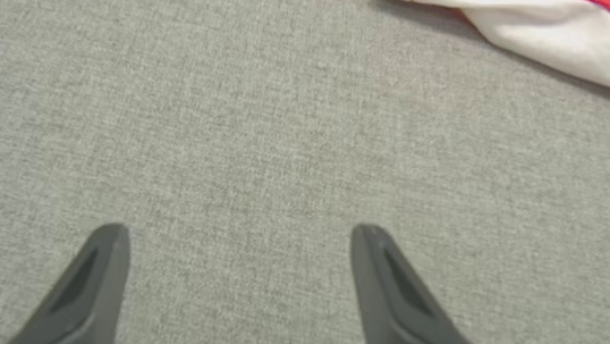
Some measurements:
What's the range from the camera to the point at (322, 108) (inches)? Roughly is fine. 8 inches
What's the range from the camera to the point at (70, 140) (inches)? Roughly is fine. 6 inches
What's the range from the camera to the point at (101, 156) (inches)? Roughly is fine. 6 inches
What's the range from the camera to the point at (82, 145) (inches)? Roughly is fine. 6 inches
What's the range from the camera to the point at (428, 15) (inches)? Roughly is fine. 10 inches
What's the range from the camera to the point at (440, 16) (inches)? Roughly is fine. 10 inches
